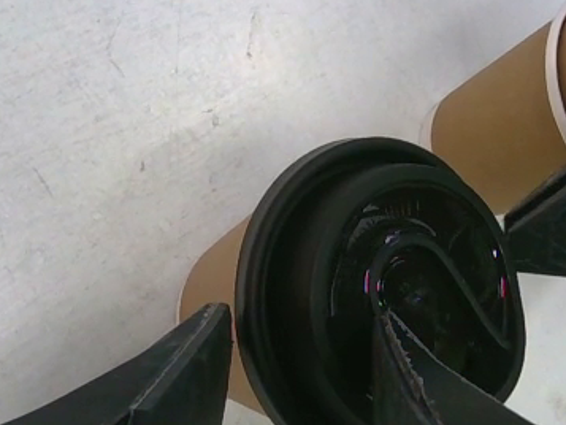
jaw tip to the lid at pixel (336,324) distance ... 1.0 cm
